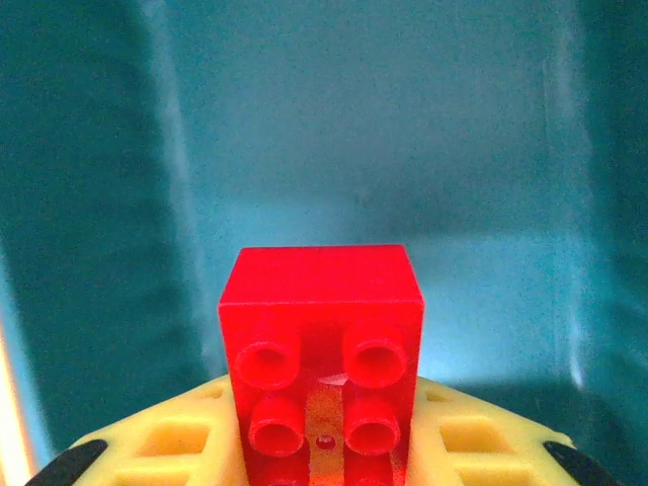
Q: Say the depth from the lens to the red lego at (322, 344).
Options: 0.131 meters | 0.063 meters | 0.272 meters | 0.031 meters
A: 0.063 meters
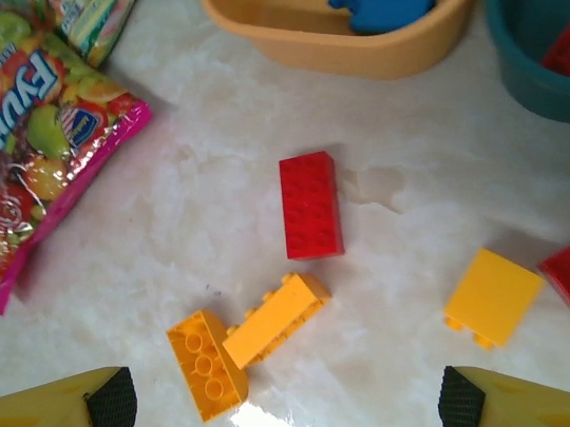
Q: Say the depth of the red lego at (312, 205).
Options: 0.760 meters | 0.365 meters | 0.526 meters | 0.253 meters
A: 0.253 meters
